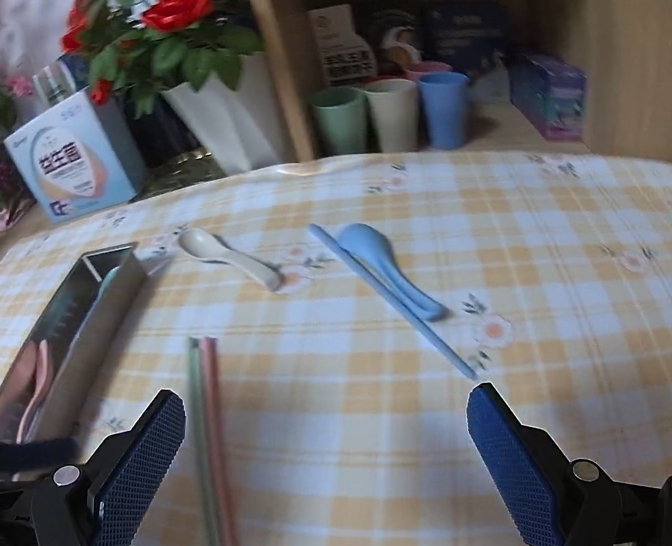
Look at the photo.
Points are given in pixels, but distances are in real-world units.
How far does the point at (343, 80) sit from the point at (335, 521)? 61.1 cm
What's the distance to the point at (343, 80) from the camera position? 58.5 cm
Please tell me the depth of the point at (231, 154) as seen from the camera. 49.8 cm
